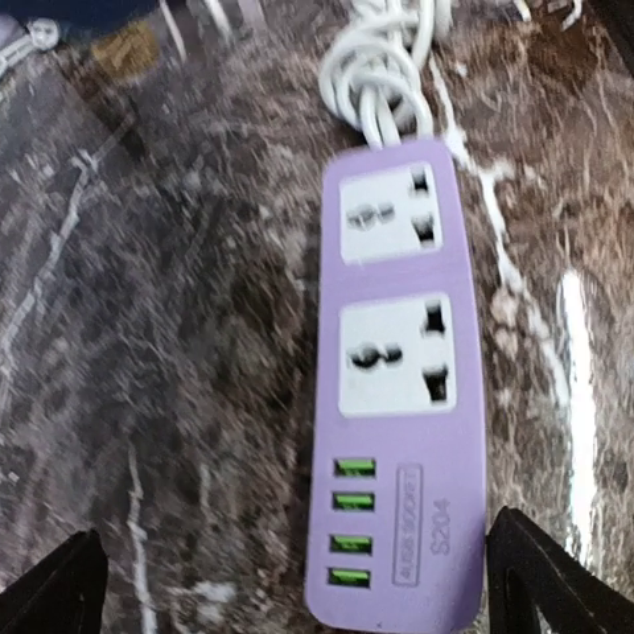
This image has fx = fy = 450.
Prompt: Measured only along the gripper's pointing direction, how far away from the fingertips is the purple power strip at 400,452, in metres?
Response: 0.026

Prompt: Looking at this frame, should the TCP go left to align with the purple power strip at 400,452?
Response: No.

